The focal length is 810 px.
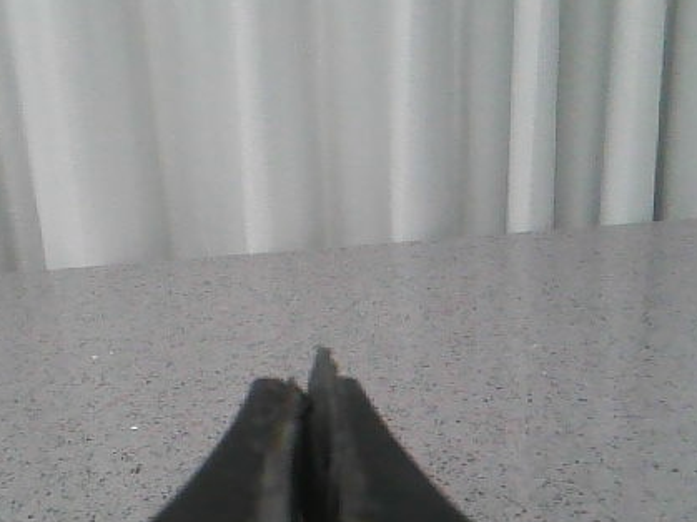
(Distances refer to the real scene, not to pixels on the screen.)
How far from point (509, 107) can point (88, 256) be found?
1.318 ft

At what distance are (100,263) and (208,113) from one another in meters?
0.167

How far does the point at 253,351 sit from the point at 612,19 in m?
0.436

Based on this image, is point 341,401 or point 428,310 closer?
point 341,401

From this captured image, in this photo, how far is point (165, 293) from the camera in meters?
0.665

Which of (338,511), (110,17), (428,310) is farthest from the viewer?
(110,17)

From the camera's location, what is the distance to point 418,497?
0.281ft

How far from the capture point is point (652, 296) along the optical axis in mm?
619

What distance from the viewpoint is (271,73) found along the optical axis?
27.43 inches

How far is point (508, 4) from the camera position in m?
0.714

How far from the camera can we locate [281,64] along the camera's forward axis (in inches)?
27.41

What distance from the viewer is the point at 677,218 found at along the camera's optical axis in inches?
30.82

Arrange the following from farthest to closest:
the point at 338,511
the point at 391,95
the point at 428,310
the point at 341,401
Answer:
the point at 391,95 > the point at 428,310 > the point at 341,401 > the point at 338,511

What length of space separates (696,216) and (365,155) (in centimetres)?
31.8

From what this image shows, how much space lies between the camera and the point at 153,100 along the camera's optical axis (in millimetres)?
702

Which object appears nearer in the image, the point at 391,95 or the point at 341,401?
the point at 341,401

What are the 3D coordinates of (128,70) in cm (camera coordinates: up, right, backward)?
(16.3, -18.8, -68.8)

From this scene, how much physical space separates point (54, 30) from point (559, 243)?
0.466 m

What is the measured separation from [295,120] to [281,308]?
0.602 ft

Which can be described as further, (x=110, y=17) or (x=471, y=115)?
(x=471, y=115)

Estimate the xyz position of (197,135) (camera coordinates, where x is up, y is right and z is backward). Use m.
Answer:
(0.111, -0.134, -0.713)

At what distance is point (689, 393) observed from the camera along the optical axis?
48.9 centimetres

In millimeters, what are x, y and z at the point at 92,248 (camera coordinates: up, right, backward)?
(11, -229, -720)
